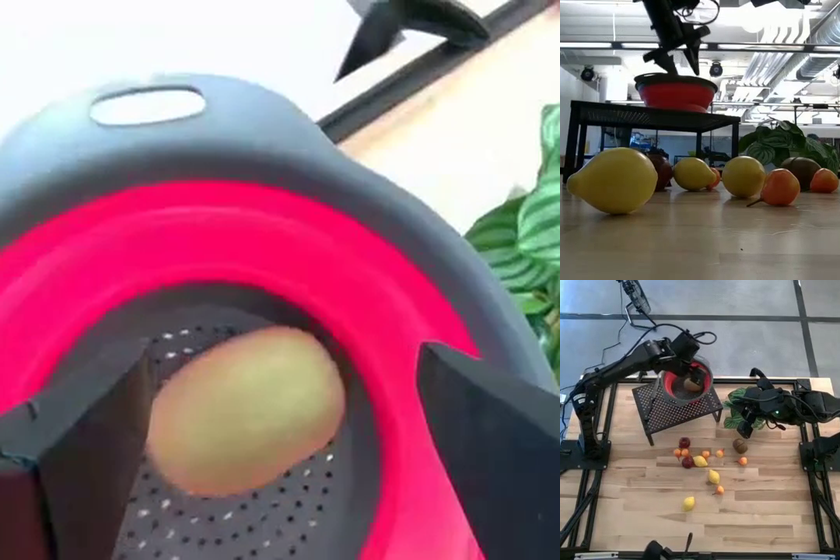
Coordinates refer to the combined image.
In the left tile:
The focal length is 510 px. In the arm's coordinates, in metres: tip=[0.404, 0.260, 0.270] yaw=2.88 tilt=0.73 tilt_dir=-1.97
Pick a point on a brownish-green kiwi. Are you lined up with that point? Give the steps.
Brownish-green kiwi: at (243, 409)
Spot straight below the gripper: (254, 407)
Gap right in the image ~ -0.004 m
Gap up in the image ~ -0.001 m
Image right, in the arm's axes = (cos(yaw), sin(yaw)) = (cos(2.88), sin(2.88)) = (-0.966, 0.259)
Image up, in the arm's axes = (-sin(yaw), cos(yaw)) = (-0.259, -0.966)
Move = gap right * image right + gap up * image up = -0.004 * (-0.966, 0.259) + (-0.001) * (-0.259, -0.966) = (0.004, 0.000) m
Goal = tip + move = (0.404, 0.260) + (0.004, 0.000) = (0.408, 0.260) m
Distance to move = sqrt(0.004**2 + 0.000**2) = 0.004 m
Lined up (within 0.02 m)? 0.004 < 0.02, so yes
